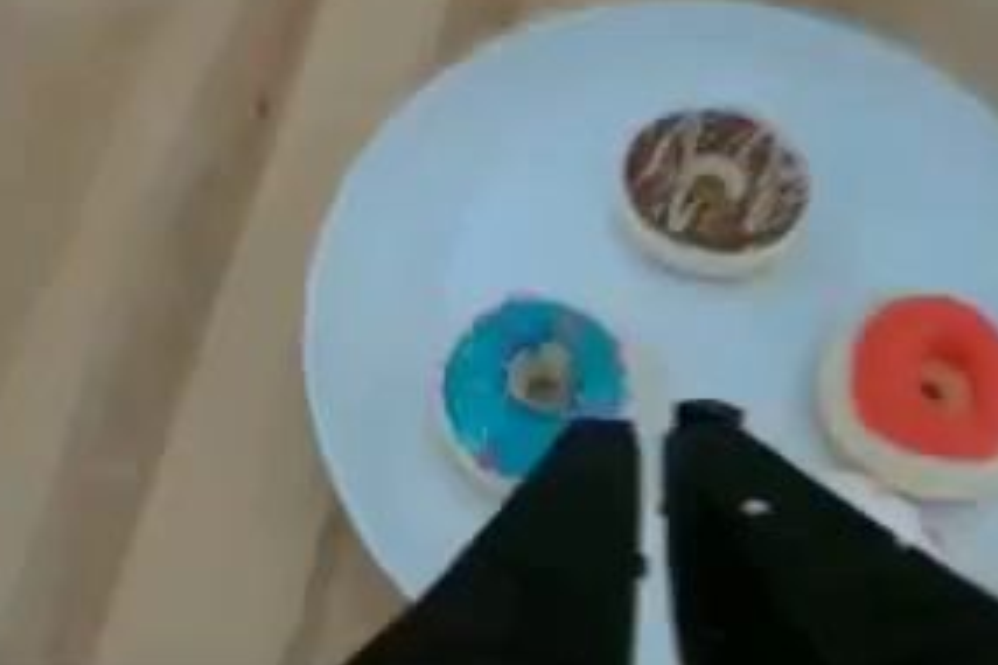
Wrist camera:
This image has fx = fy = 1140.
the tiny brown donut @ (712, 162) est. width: 0.04m.
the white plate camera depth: 0.27m.
